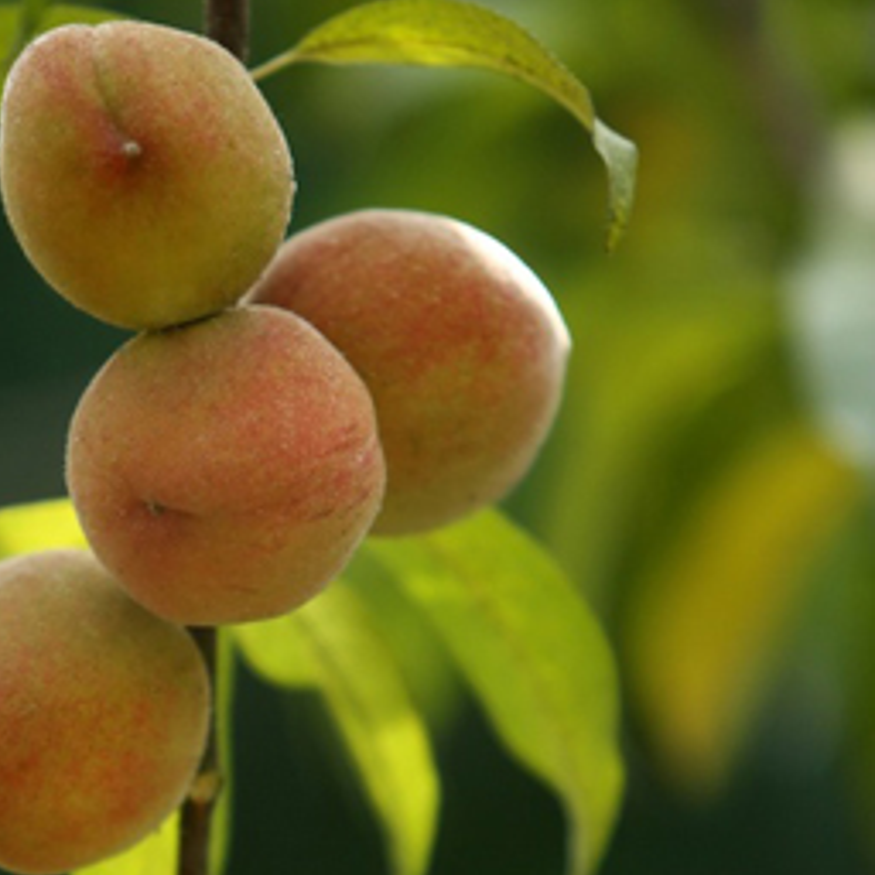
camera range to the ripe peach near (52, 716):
70.4 cm.
